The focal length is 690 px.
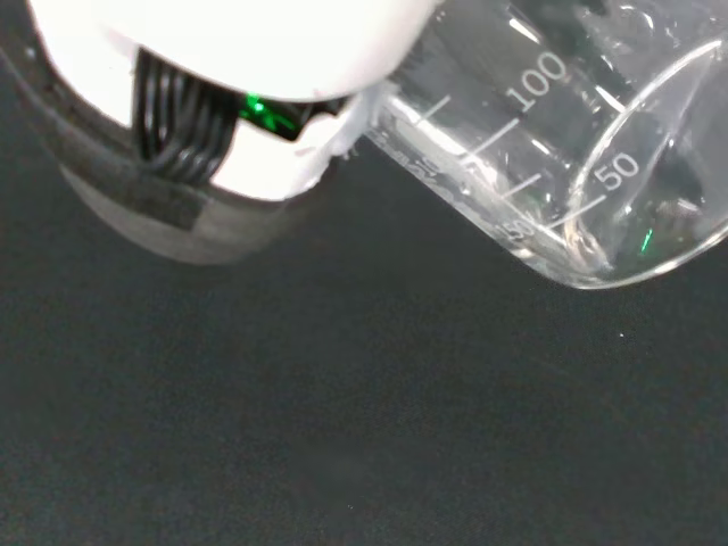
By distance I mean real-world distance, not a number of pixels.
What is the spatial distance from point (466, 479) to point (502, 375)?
0.121ft

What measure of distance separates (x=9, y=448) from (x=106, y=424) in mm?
31

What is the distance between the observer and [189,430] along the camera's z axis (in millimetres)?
233

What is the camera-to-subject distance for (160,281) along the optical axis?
9.57 inches

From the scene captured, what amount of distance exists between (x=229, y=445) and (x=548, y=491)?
10.8 centimetres

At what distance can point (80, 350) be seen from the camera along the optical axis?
0.776 ft

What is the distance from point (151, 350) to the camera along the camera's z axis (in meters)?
0.238

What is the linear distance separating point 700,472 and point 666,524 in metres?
0.022

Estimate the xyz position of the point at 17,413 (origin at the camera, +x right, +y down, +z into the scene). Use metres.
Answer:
(-0.115, 0.046, 0.231)

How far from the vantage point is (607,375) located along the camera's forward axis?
0.800 feet

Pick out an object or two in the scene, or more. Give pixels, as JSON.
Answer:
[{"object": "white palm", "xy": [229, 68]}, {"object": "tilted glass wall", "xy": [568, 171]}]

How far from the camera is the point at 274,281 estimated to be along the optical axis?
9.65 inches

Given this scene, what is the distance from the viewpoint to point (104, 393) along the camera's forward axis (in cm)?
23.4

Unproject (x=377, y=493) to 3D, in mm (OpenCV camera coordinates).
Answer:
(3, 73, 232)

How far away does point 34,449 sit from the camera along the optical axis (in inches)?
9.02
